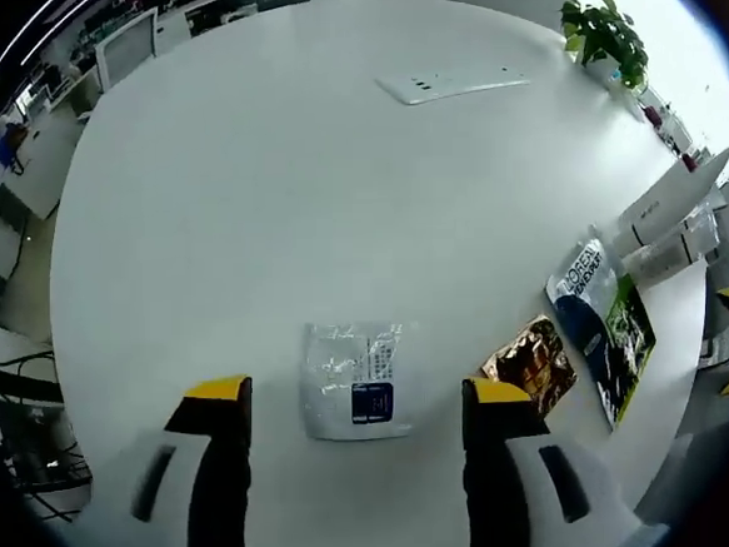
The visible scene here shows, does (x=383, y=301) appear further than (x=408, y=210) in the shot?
No

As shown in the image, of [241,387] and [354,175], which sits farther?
[354,175]

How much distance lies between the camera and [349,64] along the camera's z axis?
24.2 cm

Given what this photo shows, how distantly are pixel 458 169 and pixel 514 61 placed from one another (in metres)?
0.377

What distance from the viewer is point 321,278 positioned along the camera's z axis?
15.1cm

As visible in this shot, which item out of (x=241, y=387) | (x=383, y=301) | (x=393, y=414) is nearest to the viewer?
(x=241, y=387)

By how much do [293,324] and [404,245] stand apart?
0.265 feet

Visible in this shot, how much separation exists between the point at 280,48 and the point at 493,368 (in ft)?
1.477

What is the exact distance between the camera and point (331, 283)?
15.1 centimetres

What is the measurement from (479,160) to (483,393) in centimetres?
18.1

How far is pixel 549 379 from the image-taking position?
0.133 metres

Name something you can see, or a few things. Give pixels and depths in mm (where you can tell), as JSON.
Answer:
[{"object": "flat silver sachet", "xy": [356, 381], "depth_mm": 133}, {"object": "potted plant", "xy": [603, 31]}, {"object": "flat white panel", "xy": [453, 85], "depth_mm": 235}, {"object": "gold sachet", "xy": [529, 361], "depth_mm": 137}]

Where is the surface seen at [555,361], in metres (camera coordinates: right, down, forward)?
(0.129, 0.060, 0.136)

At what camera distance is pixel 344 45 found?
267 mm

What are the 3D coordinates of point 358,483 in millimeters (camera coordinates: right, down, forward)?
(-3, 117, 112)

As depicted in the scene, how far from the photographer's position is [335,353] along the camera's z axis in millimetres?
137

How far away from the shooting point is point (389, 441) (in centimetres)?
12.2

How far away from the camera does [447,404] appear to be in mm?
129
